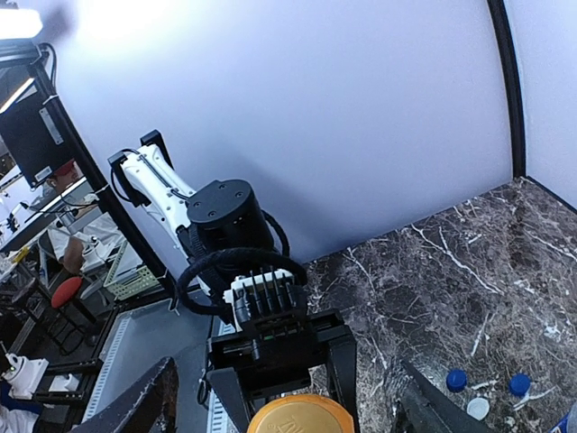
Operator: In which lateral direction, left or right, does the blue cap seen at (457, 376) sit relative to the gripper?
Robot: right
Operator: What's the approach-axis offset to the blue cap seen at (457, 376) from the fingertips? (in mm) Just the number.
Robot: 157
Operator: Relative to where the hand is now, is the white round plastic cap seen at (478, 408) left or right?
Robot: right
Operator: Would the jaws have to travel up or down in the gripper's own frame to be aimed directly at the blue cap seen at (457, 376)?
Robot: down
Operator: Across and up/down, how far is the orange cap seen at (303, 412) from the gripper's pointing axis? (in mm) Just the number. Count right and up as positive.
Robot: [10, -39]
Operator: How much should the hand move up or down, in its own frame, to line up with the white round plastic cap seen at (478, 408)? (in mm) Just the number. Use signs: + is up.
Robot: -272
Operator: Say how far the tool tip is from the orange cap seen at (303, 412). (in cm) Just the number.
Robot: 4.0
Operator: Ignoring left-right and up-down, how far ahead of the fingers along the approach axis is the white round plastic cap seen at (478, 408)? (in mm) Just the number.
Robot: 100
